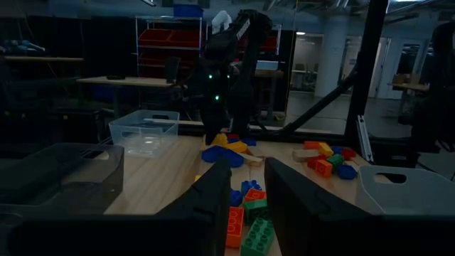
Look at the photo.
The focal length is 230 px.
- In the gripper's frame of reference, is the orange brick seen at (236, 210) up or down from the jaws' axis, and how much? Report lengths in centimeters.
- It's 19.1 cm down in the gripper's frame.
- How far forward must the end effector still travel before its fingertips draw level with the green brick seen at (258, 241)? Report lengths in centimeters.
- It's 14.5 cm.
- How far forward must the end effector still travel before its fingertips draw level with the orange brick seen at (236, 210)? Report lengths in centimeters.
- It's 20.6 cm.
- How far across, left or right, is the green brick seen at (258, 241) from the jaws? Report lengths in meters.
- 0.029 m right, approximately.
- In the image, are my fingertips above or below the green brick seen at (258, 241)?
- In the image, the fingertips are above the green brick seen at (258, 241).
